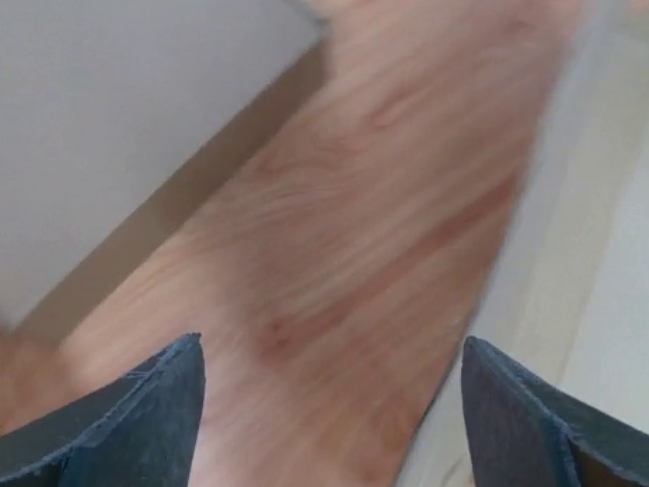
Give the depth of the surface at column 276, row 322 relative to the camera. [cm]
40.9
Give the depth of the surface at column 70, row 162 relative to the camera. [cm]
35.1
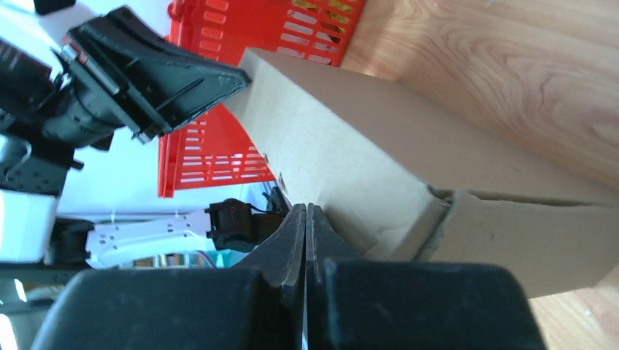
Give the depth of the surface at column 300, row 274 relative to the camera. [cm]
7.8
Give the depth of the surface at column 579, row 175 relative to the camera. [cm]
20.9
